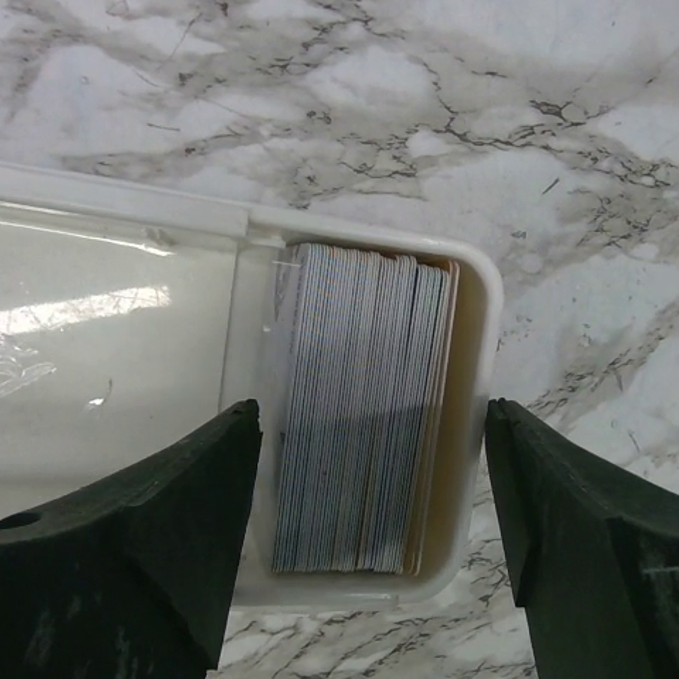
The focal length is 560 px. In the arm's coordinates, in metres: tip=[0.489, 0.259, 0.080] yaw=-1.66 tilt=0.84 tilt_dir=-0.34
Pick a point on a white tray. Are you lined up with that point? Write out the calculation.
White tray: pixel (102, 300)
Where the gripper would land, going straight down: (376, 416)
Gap right in the picture: about -0.076 m
Gap up in the picture: about 0.033 m
Picture right, in the arm's axes = (cos(yaw), sin(yaw)) = (cos(-1.66), sin(-1.66)) = (-0.089, -0.996)
Picture up, in the arm's axes = (-sin(yaw), cos(yaw)) = (0.996, -0.089)
Move = gap right * picture right + gap up * picture up = -0.076 * (-0.089, -0.996) + 0.033 * (0.996, -0.089) = (0.040, 0.073) m
New position = tip + move = (0.489, 0.259) + (0.040, 0.073) = (0.529, 0.332) m
Distance to move = sqrt(0.040^2 + 0.073^2) = 0.083 m
Lined up (within 0.02 m)? 0.083 >= 0.02, so no
